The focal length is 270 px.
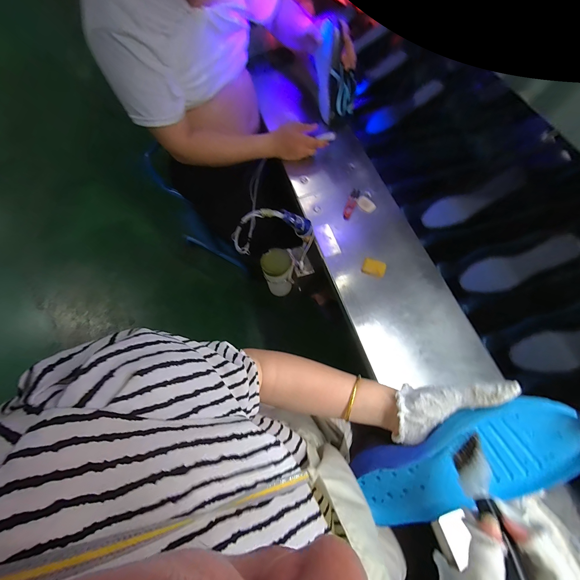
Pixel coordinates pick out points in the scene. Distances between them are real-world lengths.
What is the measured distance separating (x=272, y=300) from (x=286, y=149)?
71.1 cm

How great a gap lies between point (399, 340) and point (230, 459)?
473 mm

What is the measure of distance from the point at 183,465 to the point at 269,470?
0.07 m

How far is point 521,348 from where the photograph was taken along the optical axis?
593 millimetres

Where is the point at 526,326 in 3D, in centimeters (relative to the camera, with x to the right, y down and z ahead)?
(53.8, 8.4, 61.5)

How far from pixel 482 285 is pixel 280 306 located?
83.4 cm

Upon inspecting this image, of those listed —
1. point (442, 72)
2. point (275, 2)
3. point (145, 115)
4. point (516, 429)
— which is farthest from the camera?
point (442, 72)

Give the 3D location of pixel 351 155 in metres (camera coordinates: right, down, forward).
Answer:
(0.183, -0.397, 0.797)

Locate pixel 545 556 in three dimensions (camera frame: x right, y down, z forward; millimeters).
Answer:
(202, 211, 214)

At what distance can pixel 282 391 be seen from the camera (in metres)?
0.34

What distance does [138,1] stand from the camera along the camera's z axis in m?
0.52

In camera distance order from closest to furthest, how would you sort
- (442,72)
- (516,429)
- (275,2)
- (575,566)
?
(516,429) < (575,566) < (275,2) < (442,72)

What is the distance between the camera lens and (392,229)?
2.184 feet

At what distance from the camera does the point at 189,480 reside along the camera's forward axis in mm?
147

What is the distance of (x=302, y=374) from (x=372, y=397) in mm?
90

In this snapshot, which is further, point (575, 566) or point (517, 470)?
point (575, 566)

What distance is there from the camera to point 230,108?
773 millimetres

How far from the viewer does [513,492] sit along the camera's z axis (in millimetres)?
291

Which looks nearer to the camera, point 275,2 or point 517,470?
point 517,470

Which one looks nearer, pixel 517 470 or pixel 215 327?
pixel 517 470

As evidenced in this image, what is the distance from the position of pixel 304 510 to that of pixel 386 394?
0.593ft

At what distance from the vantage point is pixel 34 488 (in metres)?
0.11

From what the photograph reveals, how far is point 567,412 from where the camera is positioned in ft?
0.82
